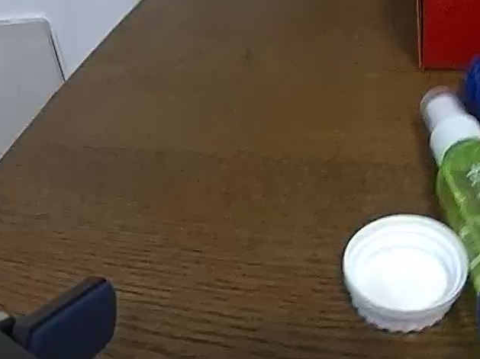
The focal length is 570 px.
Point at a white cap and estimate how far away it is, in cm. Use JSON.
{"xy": [406, 270], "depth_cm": 17.9}
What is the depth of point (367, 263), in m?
0.18
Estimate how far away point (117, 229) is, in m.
0.23
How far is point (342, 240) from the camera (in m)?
0.21
